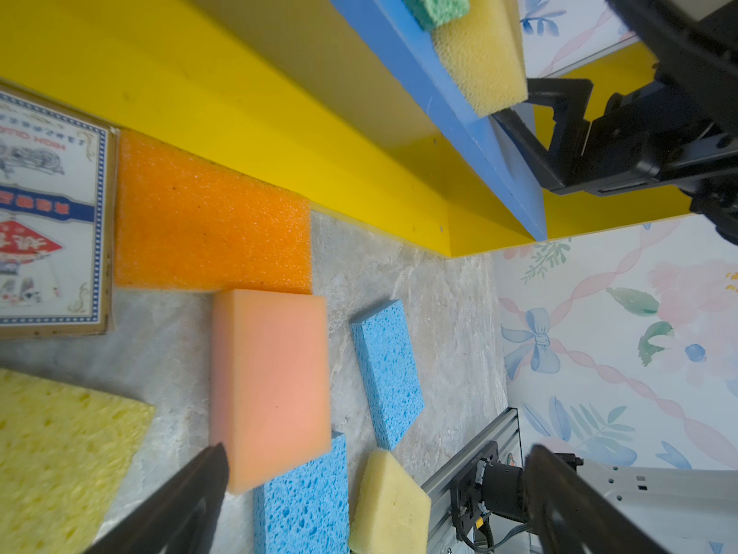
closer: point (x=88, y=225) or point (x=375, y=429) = point (x=88, y=225)
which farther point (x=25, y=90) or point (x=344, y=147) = point (x=344, y=147)
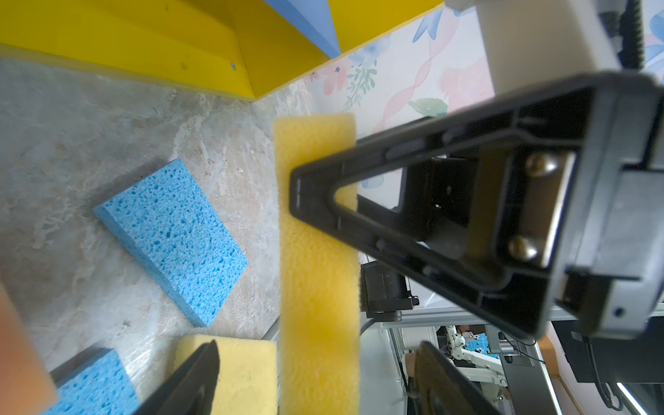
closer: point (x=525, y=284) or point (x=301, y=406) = point (x=525, y=284)
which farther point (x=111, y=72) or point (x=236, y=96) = point (x=236, y=96)
